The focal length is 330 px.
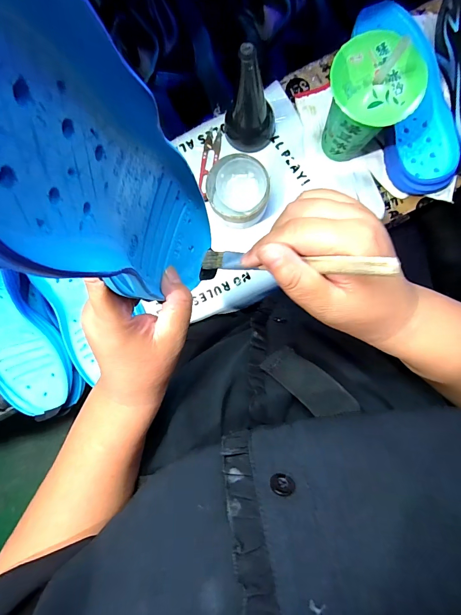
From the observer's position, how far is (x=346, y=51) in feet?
1.085

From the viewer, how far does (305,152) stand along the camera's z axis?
1.512 ft

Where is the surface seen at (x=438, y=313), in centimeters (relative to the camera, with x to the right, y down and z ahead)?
(14.8, 0.4, 23.1)

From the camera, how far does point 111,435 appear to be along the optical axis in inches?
10.02

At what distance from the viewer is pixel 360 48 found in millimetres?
330

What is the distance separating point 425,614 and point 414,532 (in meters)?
0.029

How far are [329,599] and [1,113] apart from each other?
0.701 ft

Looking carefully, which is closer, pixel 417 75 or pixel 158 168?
pixel 158 168

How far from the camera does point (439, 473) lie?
6.58 inches

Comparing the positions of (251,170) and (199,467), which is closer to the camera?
(199,467)

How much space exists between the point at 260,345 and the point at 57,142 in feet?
0.751

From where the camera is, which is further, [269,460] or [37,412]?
[37,412]

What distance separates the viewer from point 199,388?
304 mm

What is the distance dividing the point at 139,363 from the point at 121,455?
0.084m

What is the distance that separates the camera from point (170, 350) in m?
0.246

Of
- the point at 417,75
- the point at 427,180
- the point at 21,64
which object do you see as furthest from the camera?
the point at 427,180

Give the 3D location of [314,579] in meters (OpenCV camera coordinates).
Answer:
(0.038, 0.122, 0.145)

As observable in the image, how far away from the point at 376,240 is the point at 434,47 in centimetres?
42.6

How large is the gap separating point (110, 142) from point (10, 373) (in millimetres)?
417

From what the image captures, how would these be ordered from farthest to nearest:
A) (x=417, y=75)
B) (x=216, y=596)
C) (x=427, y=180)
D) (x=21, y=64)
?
1. (x=427, y=180)
2. (x=417, y=75)
3. (x=216, y=596)
4. (x=21, y=64)

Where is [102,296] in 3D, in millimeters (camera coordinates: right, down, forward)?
(-81, -7, 206)

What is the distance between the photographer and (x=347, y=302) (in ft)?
0.677

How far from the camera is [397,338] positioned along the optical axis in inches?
8.96
